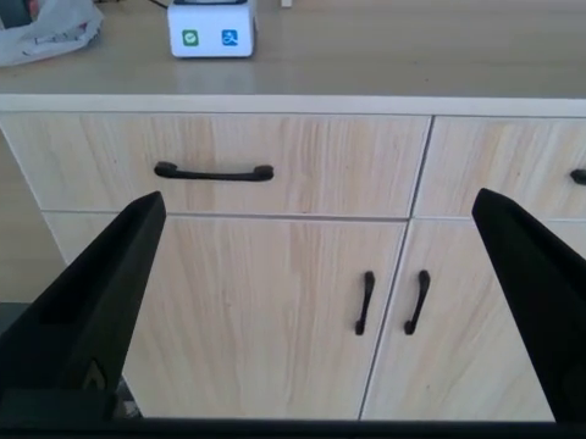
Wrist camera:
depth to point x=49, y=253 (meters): 1.139
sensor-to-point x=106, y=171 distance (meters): 0.421
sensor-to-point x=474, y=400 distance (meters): 0.725
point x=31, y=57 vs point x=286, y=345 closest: point x=31, y=57
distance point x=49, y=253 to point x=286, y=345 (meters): 0.868
